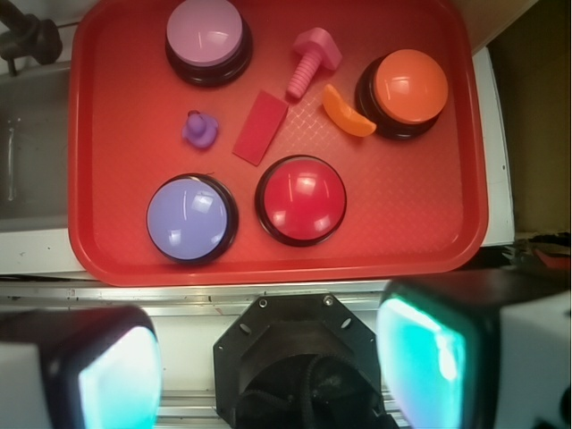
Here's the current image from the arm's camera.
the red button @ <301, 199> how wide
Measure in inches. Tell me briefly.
In reality, the red button @ <301, 199> is 3.2 in wide.
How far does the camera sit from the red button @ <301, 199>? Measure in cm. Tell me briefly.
The depth of the red button @ <301, 199> is 25.9 cm.
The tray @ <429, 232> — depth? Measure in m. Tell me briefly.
In this image, the depth of the tray @ <429, 232> is roughly 0.291 m.
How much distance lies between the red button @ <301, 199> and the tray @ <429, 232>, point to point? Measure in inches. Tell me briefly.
The actual distance between the red button @ <301, 199> and the tray @ <429, 232> is close to 5.5 in.
